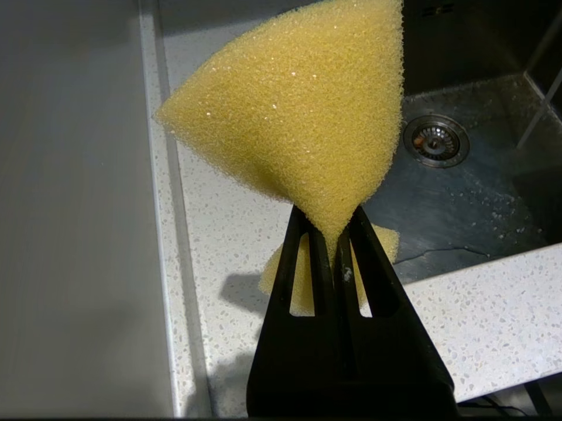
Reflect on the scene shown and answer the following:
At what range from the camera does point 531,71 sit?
681mm

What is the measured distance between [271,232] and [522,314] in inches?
9.07

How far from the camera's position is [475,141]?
26.26 inches

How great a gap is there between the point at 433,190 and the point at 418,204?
39 mm

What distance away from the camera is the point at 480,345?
302 mm

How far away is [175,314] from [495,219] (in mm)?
523

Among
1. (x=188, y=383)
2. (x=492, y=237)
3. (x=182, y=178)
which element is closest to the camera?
(x=188, y=383)

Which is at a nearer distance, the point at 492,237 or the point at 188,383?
the point at 188,383

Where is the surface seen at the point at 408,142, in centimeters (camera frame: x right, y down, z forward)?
(23.1, -12.1, 67.5)

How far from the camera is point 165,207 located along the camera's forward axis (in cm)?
33.2

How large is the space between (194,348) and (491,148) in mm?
611

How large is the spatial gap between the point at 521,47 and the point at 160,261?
73.1 centimetres

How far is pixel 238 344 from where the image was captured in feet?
1.04

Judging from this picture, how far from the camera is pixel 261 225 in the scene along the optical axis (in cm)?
36.5

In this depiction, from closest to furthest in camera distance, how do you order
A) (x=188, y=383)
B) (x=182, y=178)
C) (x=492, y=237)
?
1. (x=188, y=383)
2. (x=182, y=178)
3. (x=492, y=237)

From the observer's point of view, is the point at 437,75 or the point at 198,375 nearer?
the point at 198,375

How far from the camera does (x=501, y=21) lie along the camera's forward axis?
25.22 inches

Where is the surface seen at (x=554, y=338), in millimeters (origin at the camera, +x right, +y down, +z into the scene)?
(227, 106, 301)

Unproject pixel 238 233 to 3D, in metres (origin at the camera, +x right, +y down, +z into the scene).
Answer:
(-0.040, 0.022, 0.363)

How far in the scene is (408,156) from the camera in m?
0.66

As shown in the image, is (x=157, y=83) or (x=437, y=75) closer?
(x=157, y=83)

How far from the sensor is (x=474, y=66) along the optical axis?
70.5 cm

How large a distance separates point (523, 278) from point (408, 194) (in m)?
0.31
